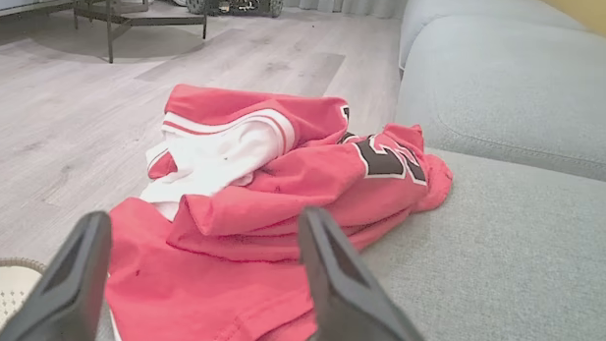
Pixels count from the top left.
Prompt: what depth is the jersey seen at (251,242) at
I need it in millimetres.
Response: Approximately 316 millimetres

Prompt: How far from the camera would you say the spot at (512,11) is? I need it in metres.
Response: Approximately 1.901 metres

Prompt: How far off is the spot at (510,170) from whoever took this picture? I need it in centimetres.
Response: Approximately 53.5 centimetres

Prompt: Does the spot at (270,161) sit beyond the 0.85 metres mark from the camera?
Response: No

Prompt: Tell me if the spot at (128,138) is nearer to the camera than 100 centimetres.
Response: No

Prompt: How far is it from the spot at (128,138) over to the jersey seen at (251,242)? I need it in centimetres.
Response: Approximately 113.9 centimetres

